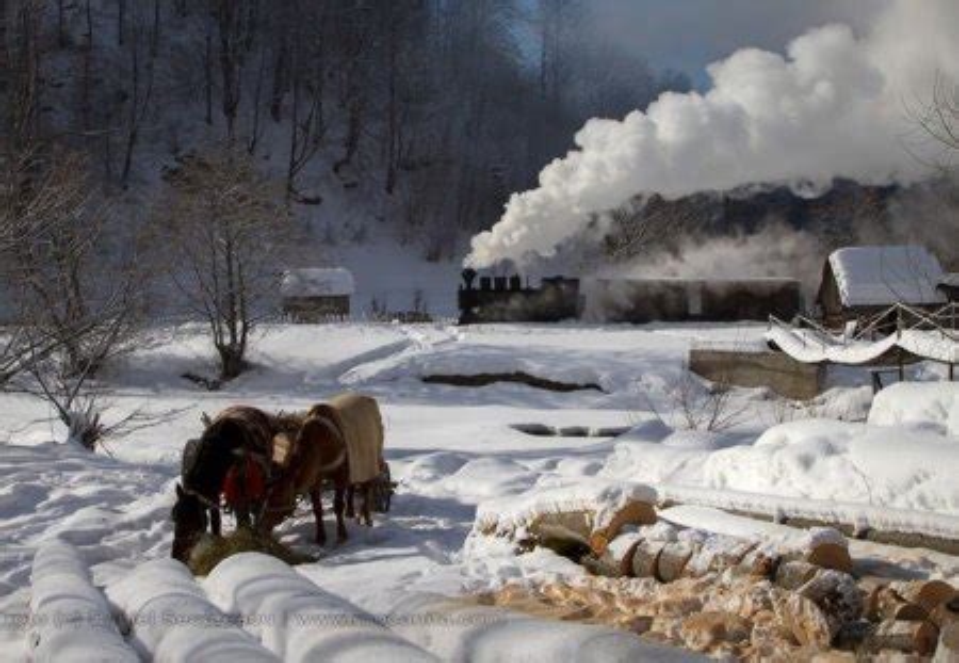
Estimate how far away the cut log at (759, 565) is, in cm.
733.2
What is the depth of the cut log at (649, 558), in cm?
826.6
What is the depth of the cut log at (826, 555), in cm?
731.2
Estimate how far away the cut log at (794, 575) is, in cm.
704.3
